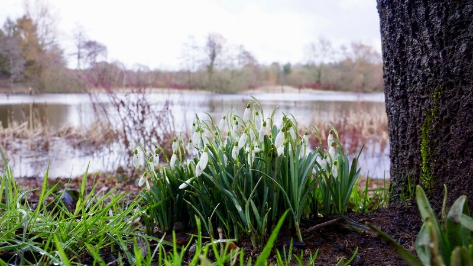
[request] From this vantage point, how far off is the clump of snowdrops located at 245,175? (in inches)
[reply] 21.1 in
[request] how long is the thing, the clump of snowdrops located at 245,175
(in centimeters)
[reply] 28.0 cm
